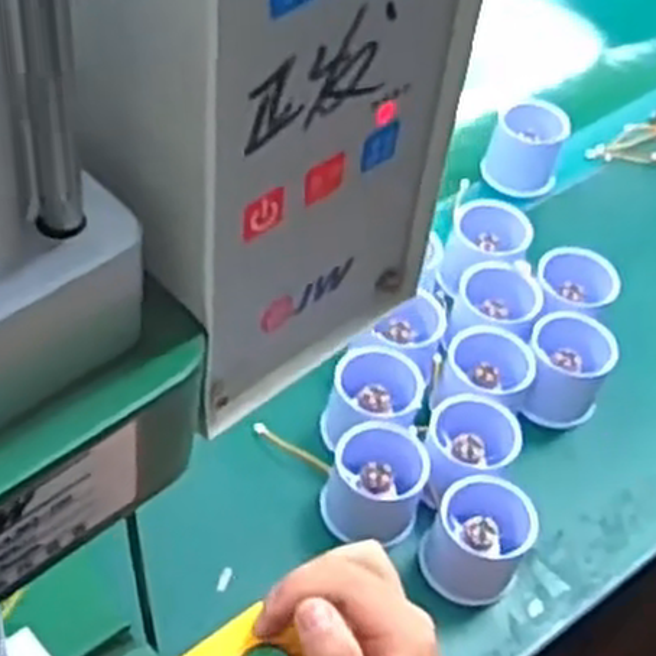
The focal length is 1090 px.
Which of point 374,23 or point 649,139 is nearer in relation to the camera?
point 374,23

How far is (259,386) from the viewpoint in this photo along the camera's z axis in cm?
29.9

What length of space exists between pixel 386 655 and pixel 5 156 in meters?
0.331

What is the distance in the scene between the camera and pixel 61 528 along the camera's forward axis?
0.247m

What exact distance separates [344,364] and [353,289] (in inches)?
13.25

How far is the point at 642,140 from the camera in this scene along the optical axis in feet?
2.894

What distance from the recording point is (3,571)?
241 millimetres

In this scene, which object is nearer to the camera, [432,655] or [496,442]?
[432,655]

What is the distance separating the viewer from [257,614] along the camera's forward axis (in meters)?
0.508

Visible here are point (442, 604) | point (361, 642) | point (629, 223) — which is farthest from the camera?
point (629, 223)

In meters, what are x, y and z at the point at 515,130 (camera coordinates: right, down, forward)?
(0.138, -0.146, 0.826)

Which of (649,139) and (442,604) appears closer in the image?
(442,604)

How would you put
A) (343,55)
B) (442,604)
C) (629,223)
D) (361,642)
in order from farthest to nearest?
1. (629,223)
2. (442,604)
3. (361,642)
4. (343,55)

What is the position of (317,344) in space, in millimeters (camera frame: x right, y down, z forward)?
(-3, 5, 311)

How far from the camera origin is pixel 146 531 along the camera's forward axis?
1.977ft

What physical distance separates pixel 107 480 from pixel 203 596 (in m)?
0.349

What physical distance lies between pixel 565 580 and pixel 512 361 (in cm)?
13.3

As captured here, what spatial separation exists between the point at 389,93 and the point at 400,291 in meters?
0.080

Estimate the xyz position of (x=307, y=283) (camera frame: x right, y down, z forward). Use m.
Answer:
(-0.006, -0.012, 0.290)

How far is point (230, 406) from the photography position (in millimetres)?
292

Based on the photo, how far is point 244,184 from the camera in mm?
242

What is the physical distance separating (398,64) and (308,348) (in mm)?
88

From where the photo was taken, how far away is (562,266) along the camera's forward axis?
2.381 feet
